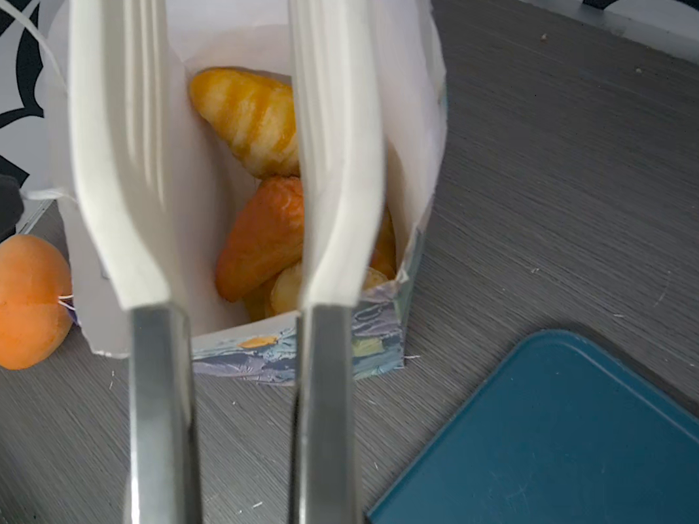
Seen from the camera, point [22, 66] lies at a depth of 44 centimeters.
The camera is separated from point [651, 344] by 38 centimeters.
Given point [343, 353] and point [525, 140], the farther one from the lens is point [525, 140].
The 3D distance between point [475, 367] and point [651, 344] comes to 12 centimeters.
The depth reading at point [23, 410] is 41 centimeters.
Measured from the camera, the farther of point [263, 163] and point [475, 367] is point [475, 367].
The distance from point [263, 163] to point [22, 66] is 37 centimeters.
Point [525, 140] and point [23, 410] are 56 centimeters apart.
